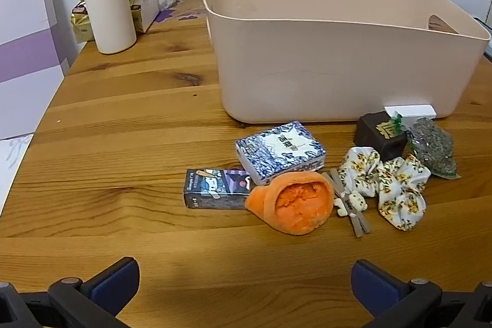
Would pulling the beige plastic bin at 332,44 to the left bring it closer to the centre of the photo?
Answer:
yes
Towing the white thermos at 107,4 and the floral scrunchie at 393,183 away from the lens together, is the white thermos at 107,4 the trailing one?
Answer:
no
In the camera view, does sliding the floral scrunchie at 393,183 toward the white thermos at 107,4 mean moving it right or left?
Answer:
left
